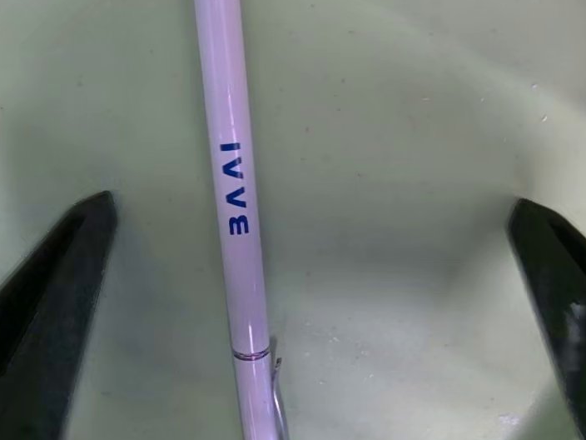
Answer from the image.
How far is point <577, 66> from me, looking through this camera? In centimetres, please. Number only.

12.2

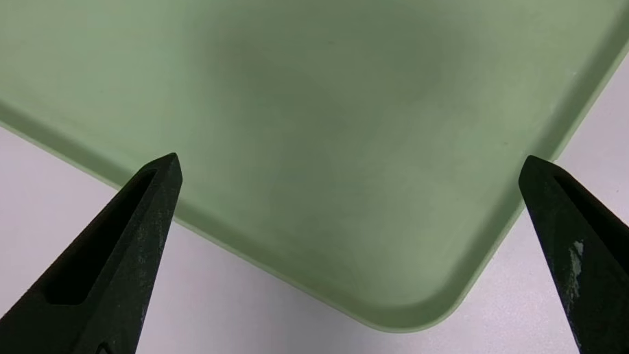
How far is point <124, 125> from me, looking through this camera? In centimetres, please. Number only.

23.2

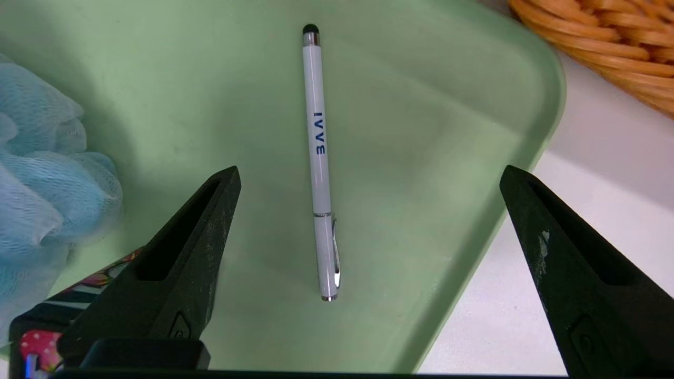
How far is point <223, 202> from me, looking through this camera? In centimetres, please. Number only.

10.2

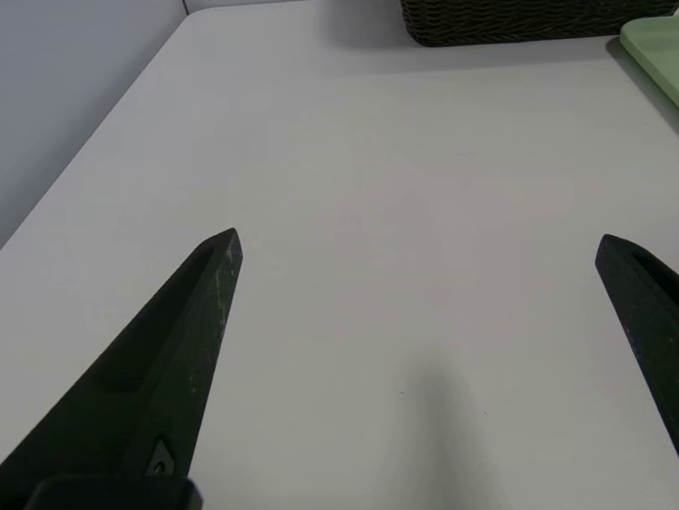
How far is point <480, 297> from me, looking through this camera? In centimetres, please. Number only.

22.1

